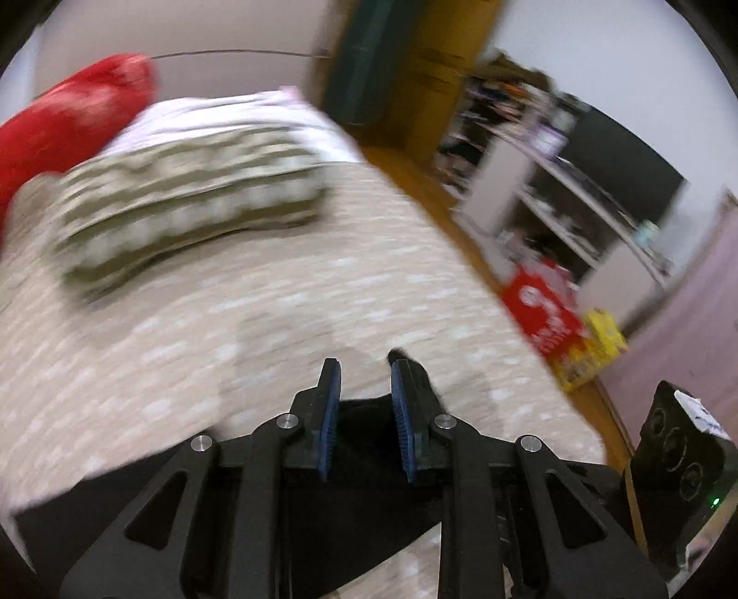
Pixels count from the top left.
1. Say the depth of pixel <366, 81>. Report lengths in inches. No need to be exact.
95
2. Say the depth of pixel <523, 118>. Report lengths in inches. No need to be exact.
54
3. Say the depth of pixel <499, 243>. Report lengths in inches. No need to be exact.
61
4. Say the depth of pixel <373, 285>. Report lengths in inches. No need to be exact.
14
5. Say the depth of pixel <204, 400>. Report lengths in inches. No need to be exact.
8
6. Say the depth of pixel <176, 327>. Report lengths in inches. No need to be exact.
10
